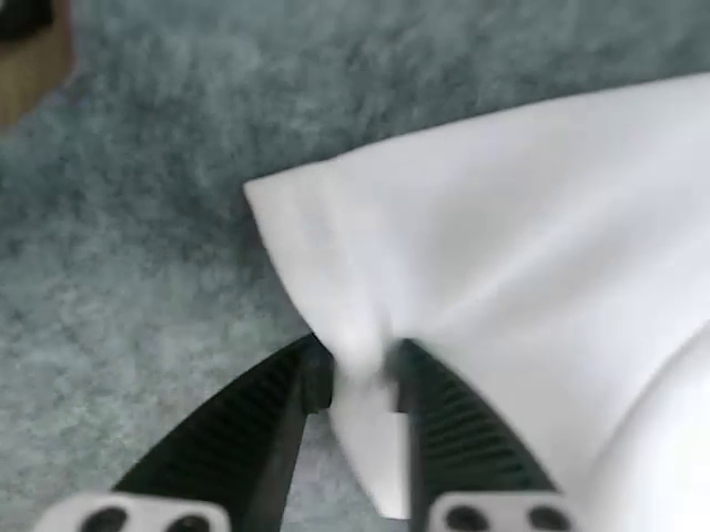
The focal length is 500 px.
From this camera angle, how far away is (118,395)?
0.128 m

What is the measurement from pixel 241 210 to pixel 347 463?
7.9 cm

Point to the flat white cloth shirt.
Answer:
(531, 221)

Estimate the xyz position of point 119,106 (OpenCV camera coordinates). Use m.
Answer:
(-0.047, -0.030, 0.096)

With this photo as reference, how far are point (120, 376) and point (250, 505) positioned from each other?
0.064 meters

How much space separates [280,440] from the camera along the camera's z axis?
9.5cm

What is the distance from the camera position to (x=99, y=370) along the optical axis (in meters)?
0.125

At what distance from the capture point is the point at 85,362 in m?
0.123

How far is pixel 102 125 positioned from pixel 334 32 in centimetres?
4.8

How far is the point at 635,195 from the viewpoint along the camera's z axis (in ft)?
0.387

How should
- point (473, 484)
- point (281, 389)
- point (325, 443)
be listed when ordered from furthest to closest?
point (325, 443)
point (281, 389)
point (473, 484)

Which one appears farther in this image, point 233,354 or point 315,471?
point 315,471

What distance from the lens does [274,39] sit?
0.090 metres

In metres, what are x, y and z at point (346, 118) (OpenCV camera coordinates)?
(-0.004, -0.029, 0.099)

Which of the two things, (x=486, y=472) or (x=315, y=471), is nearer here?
(x=486, y=472)

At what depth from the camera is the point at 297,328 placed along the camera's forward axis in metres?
0.117

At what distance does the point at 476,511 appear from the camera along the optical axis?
7.5 centimetres

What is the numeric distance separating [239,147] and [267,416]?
0.176 feet
